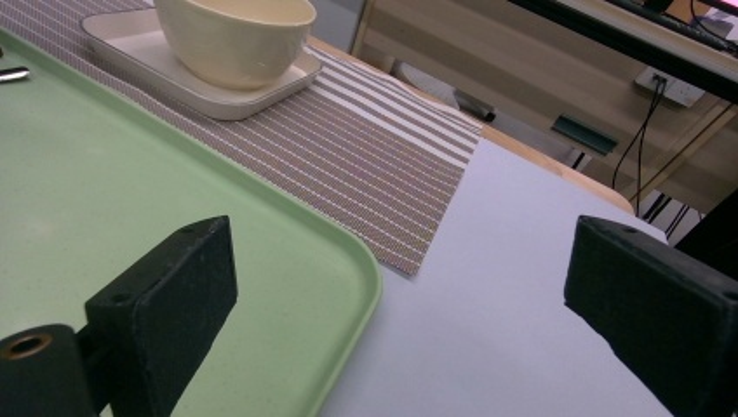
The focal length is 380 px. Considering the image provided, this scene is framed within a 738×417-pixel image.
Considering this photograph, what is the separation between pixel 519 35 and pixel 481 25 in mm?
128

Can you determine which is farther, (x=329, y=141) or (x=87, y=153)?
(x=329, y=141)

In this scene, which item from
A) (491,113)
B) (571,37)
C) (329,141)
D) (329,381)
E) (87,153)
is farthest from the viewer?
(491,113)

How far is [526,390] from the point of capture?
0.622 feet

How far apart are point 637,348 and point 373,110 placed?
320 mm

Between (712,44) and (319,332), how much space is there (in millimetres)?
1602

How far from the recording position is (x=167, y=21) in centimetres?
26.2

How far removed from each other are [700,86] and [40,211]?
115.2 centimetres

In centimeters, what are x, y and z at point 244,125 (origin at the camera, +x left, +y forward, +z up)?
(9.1, 27.8, 6.0)

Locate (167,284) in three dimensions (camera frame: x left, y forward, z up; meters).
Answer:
(0.036, 0.067, -0.014)

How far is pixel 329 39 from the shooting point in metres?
1.450

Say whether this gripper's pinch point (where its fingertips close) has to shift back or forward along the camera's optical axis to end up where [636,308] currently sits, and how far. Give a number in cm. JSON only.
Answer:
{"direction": "back", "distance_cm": 4.1}

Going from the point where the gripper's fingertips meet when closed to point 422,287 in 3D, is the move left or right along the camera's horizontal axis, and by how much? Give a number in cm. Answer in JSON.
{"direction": "right", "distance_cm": 2.2}

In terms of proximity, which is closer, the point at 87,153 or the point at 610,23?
the point at 87,153

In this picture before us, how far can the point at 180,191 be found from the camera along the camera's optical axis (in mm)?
209

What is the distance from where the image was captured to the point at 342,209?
9.63 inches

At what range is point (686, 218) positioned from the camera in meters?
1.342

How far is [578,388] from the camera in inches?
7.90

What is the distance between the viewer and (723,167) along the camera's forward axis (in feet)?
3.847

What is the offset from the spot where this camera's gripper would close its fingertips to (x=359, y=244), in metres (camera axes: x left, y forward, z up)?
(0.014, 0.095, -0.013)

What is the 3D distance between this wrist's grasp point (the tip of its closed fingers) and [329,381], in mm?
74

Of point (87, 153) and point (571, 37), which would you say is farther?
point (571, 37)

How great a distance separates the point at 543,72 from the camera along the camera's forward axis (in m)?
1.238

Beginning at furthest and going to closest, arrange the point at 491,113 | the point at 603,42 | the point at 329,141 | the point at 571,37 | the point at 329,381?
1. the point at 491,113
2. the point at 571,37
3. the point at 603,42
4. the point at 329,141
5. the point at 329,381

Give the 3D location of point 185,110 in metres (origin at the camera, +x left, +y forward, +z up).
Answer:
(0.130, 0.267, 0.069)

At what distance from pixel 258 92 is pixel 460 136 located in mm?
197

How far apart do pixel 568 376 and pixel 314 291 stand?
0.145m
